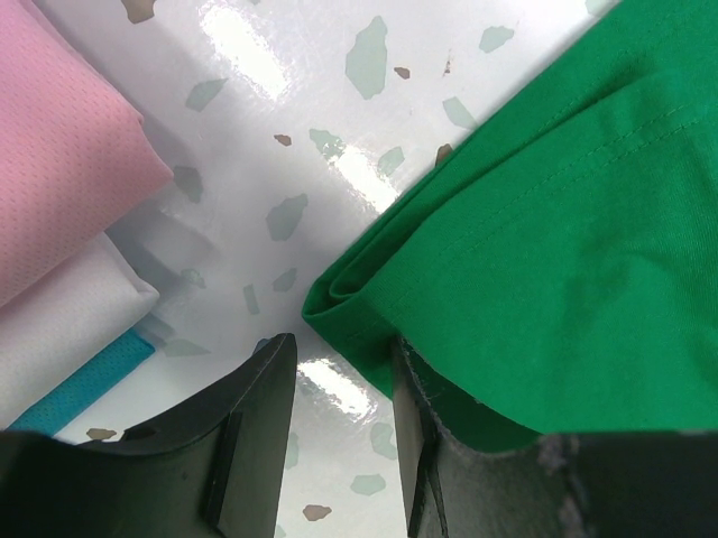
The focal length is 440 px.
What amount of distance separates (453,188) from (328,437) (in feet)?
0.335

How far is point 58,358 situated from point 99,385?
0.109 feet

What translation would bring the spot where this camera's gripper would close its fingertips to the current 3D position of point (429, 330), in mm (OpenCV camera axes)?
(31, -4, 10)

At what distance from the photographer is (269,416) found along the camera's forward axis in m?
0.103

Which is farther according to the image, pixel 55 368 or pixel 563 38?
pixel 563 38

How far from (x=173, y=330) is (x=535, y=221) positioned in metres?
0.129

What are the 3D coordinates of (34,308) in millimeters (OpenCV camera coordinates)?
(-74, 8, 96)

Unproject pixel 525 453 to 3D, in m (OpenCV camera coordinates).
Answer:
(0.014, 0.016, 0.038)

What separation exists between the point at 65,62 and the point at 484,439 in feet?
0.320

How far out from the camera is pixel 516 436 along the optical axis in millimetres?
68

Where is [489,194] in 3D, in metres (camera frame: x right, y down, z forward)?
(0.042, -0.026, 0.147)

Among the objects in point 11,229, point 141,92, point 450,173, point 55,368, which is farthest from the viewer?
point 450,173

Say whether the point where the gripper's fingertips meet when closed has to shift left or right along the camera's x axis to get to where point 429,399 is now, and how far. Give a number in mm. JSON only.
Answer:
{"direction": "right", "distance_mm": 21}

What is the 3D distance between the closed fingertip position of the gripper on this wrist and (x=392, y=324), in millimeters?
19

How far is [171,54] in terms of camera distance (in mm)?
121

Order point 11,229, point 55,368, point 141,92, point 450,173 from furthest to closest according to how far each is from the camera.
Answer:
point 450,173
point 141,92
point 55,368
point 11,229

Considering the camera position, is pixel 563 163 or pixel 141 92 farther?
pixel 563 163

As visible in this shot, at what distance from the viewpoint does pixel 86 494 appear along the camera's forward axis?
0.041 m

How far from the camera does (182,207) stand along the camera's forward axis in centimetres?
13.3

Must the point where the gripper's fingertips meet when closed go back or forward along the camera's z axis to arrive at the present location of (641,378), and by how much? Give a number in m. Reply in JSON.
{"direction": "forward", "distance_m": 0.028}

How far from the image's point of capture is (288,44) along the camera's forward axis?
4.94 inches

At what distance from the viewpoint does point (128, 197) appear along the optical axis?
9.3cm

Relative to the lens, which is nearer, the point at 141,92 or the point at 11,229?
the point at 11,229

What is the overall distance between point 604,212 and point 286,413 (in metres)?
0.129

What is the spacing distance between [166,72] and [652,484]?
0.455ft

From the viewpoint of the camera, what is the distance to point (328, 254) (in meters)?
0.145

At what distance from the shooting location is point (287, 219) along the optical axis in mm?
139
